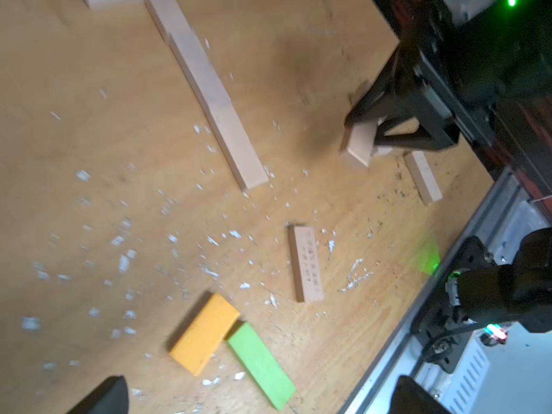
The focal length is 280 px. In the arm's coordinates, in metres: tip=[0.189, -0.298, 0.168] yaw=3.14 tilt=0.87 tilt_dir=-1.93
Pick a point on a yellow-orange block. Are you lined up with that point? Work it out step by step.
Yellow-orange block: pixel (203, 332)
Spot straight below the gripper: (183, 359)
Error right in the image ≈ 0.015 m
Error up in the image ≈ 0.019 m
Image right, in the arm's axes = (cos(yaw), sin(yaw)) = (cos(3.14), sin(3.14)) = (-1.000, 0.002)
Image up, in the arm's axes = (-sin(yaw), cos(yaw)) = (-0.002, -1.000)
Move = error right × image right + error up × image up = 0.015 × (-1.000, 0.002) + 0.019 × (-0.002, -1.000) = (-0.015, -0.019) m
Goal = tip + move = (0.189, -0.298) + (-0.015, -0.019) = (0.174, -0.317) m
Distance to move = √((-0.015)² + (-0.019)²) = 0.024 m
Lined up (within 0.02 m)? 0.024 ≥ 0.02, so no
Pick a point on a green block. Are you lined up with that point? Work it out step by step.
Green block: pixel (261, 364)
Spot straight below the gripper: (183, 359)
Error right in the image ≈ 0.070 m
Error up in the image ≈ -0.007 m
Image right, in the arm's axes = (cos(yaw), sin(yaw)) = (cos(3.14), sin(3.14)) = (-1.000, 0.002)
Image up, in the arm's axes = (-sin(yaw), cos(yaw)) = (-0.002, -1.000)
Move = error right × image right + error up × image up = 0.070 × (-1.000, 0.002) + (-0.007) × (-0.002, -1.000) = (-0.070, 0.007) m
Goal = tip + move = (0.189, -0.298) + (-0.070, 0.007) = (0.119, -0.291) m
Distance to move = √((-0.070)² + 0.007²) = 0.070 m
Lined up (within 0.02 m)? 0.070 ≥ 0.02, so no
